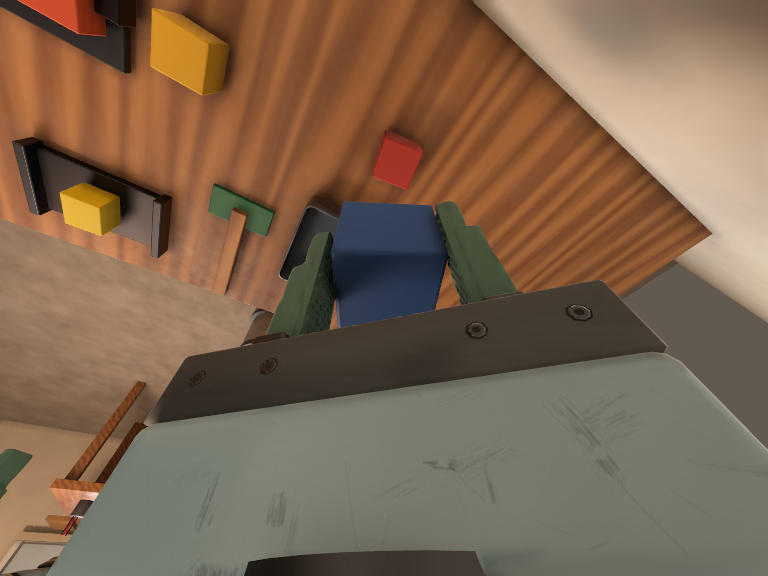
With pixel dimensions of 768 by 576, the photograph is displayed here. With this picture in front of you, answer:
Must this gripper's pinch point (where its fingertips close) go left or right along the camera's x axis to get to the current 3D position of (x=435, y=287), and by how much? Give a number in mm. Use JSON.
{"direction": "right", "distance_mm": 23}

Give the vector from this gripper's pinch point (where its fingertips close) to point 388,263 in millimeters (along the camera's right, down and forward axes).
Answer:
(1, 19, -33)

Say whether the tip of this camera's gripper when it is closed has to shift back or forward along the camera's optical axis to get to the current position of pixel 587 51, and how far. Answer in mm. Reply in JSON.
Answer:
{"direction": "forward", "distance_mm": 76}

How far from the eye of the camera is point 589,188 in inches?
16.47

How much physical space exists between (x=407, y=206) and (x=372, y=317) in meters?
0.063

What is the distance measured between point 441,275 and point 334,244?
4.9 centimetres

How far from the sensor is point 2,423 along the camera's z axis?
2.672 metres

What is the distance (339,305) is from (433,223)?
0.061 meters

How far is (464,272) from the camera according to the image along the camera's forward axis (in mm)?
94

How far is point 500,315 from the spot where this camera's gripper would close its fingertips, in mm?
99

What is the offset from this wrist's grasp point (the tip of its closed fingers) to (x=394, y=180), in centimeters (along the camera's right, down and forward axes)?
(1.3, -11.1, 20.7)

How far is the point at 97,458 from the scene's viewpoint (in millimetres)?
2832

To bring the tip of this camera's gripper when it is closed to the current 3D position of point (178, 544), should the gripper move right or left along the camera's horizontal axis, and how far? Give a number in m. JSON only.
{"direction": "left", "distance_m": 0.033}

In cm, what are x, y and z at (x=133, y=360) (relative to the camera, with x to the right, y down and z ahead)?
(-195.2, 56.5, 211.3)

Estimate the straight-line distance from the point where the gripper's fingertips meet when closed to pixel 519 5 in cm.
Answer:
25.6

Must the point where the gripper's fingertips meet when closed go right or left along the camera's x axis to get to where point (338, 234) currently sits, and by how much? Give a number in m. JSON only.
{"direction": "left", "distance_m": 0.021}

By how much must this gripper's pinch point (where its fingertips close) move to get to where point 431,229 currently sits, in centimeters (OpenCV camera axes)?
(2.2, 0.2, -2.1)

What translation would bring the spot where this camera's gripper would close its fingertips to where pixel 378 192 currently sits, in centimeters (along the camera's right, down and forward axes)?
(-0.9, -11.7, 26.7)

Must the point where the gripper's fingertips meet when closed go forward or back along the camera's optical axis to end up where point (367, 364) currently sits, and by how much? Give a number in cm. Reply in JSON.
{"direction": "back", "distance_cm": 9.0}

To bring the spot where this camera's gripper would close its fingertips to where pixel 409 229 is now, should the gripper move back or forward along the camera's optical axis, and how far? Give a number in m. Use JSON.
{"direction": "back", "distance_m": 0.022}
